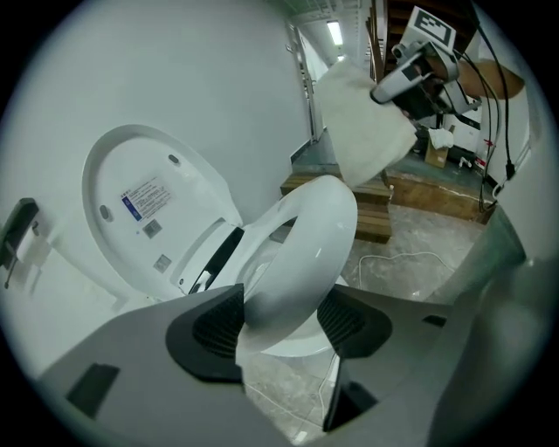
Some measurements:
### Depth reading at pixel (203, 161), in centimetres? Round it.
Roughly 38 centimetres.

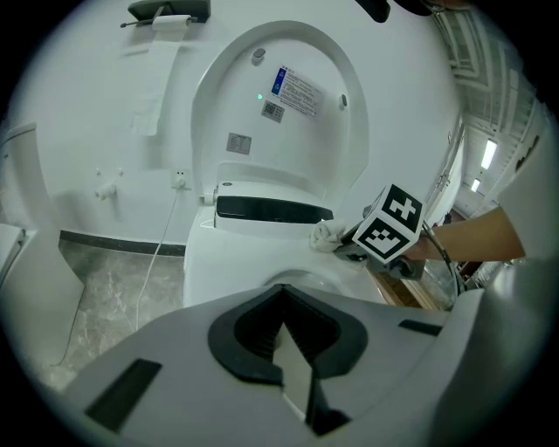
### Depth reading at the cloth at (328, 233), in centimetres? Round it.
Roughly 29 centimetres.

